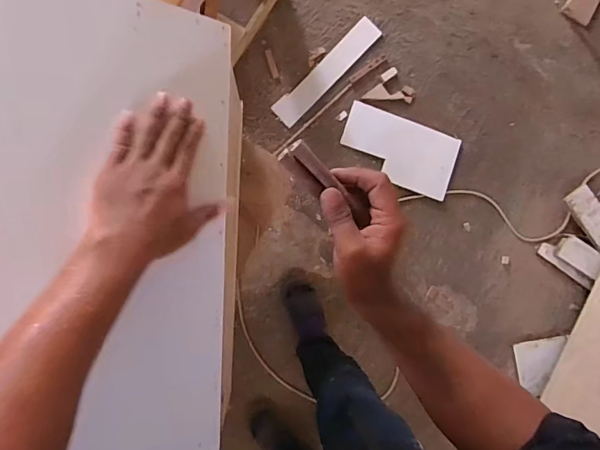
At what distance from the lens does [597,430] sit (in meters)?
1.19

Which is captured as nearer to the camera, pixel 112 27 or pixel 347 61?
pixel 112 27

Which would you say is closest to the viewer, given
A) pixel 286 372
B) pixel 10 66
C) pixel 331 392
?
pixel 10 66

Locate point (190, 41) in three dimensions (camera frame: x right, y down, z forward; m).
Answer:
(-0.128, -0.213, 0.486)

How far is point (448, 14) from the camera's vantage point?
157.2 centimetres

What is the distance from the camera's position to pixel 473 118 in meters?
1.48

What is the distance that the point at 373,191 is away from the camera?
1.245 feet

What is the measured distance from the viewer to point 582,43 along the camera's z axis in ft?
4.72

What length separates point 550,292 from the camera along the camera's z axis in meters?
1.38

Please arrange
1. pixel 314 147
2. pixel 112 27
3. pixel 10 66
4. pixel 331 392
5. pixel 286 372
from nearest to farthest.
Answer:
1. pixel 10 66
2. pixel 112 27
3. pixel 331 392
4. pixel 286 372
5. pixel 314 147

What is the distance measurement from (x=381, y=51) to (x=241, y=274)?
90.1cm

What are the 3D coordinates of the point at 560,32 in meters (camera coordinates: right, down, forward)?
(0.956, -0.705, 1.533)

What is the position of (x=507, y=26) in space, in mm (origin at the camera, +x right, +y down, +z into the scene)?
(729, -694, 1467)

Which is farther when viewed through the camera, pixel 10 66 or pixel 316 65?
pixel 316 65

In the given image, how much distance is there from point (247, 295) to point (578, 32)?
145.4cm

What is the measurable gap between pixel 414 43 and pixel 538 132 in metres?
0.53

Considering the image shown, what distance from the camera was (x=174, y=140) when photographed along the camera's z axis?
17.60 inches

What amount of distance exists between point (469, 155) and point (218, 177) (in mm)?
1250

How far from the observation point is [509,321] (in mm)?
1374

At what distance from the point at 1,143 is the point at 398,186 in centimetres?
120.1

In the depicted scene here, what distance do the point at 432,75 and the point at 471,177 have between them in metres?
0.39

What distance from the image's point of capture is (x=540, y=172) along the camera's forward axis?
1439 millimetres
